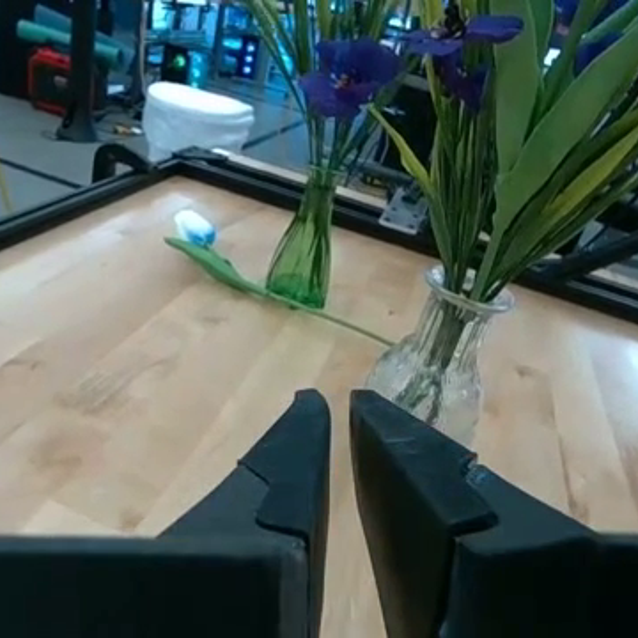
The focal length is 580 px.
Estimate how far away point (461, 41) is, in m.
0.193
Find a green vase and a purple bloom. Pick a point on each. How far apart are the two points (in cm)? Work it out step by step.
Green vase: pixel (300, 263), depth: about 52.5 cm
Purple bloom: pixel (358, 62), depth: about 19.1 cm
Gap in the image plane: about 3.3 cm
Depth gap = 52.5 - 19.1 = 33.4 cm
Distance = sqrt(gap in the image plane^2 + depth gap^2) = sqrt(3.3^2 + 33.4^2) = 33.6 cm
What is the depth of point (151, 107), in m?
2.438
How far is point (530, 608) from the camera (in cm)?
4.2
